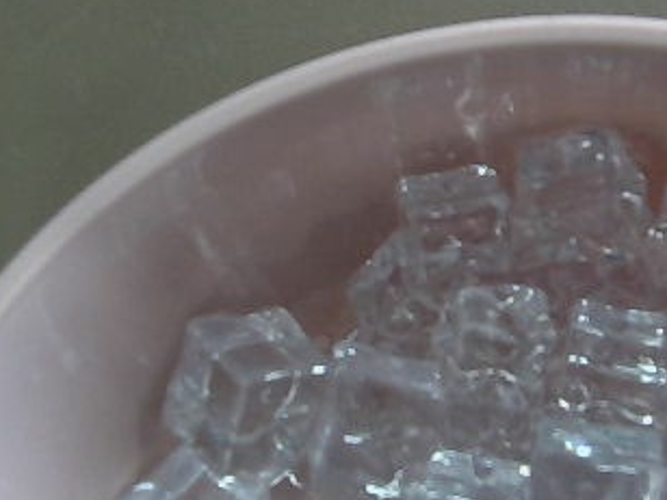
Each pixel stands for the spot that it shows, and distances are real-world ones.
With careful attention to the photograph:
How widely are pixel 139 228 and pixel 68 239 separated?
14mm

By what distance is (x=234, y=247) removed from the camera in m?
0.178

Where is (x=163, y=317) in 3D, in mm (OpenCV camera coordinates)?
(-30, 12, 185)

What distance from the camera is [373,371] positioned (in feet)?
0.628

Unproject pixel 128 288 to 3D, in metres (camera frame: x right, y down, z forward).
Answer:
(-0.033, 0.006, 0.167)

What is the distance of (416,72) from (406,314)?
65 mm

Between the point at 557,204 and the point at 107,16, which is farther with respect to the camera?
the point at 107,16

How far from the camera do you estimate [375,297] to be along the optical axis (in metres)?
0.192

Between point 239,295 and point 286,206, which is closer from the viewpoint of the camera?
point 286,206

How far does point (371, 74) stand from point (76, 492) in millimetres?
103

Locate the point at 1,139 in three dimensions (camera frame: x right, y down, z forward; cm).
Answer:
(-7.8, -2.6, 24.4)

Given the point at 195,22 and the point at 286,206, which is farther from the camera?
the point at 195,22

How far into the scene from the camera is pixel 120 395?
0.620 ft

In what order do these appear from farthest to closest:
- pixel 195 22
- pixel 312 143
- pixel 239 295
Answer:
pixel 195 22, pixel 239 295, pixel 312 143

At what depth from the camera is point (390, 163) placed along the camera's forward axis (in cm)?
16.9

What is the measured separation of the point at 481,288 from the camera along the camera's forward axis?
0.184 metres

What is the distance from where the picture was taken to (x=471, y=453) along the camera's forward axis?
186 millimetres

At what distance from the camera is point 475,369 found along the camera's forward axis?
186 mm

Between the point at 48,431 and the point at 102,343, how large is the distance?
0.057 ft

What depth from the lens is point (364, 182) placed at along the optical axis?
17.4 cm

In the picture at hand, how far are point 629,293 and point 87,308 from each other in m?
0.094

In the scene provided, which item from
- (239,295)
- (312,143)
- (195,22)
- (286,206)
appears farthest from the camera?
(195,22)

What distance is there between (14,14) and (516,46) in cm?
14.7
